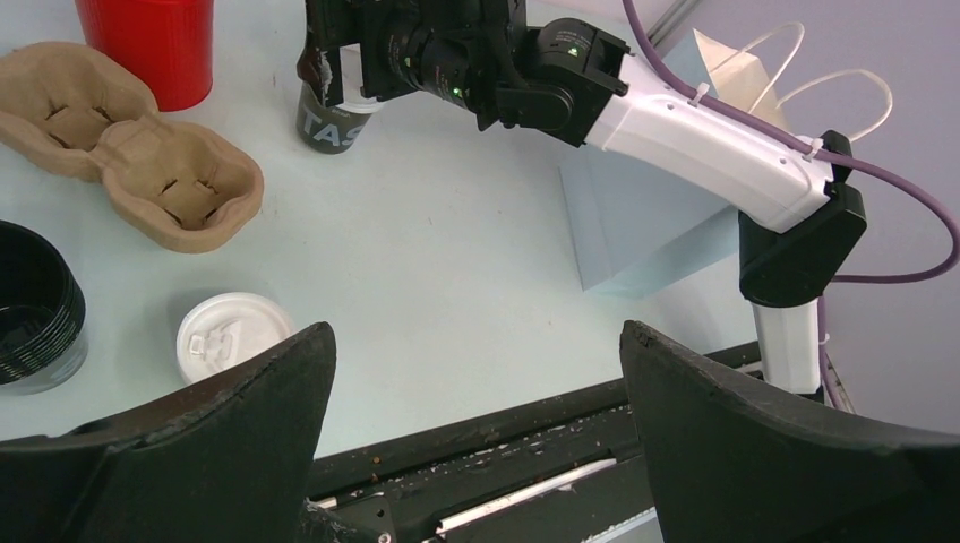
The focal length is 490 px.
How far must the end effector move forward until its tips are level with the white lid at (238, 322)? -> 15.5 centimeters
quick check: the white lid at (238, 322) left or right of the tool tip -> Left
